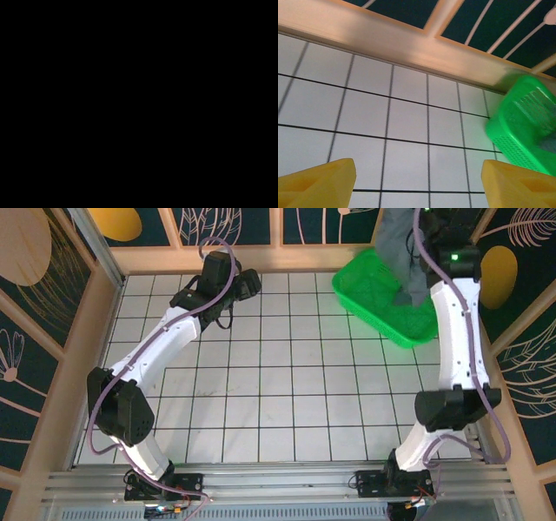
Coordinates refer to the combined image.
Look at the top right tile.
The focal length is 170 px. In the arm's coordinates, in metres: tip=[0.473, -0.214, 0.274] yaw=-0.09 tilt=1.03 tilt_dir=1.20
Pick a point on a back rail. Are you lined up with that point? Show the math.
Back rail: pixel (408, 48)
Going straight down, the gripper lands at: (356, 188)
Offset right in the image: about 0.066 m
Offset up in the image: about 0.313 m
Image right, in the arm's axes = (cos(yaw), sin(yaw)) = (cos(-0.09), sin(-0.09)) = (0.996, -0.090)
Image up, in the arm's axes = (-sin(yaw), cos(yaw)) = (0.090, 0.996)
Move = offset right * image right + offset up * image up = 0.066 * (0.996, -0.090) + 0.313 * (0.090, 0.996) = (0.094, 0.306) m
Target = tip + move = (0.473, -0.214) + (0.094, 0.306) = (0.567, 0.092) m
Length of the move = sqrt(0.094^2 + 0.306^2) = 0.320 m
Lined up (within 0.02 m)? 0.320 >= 0.02, so no
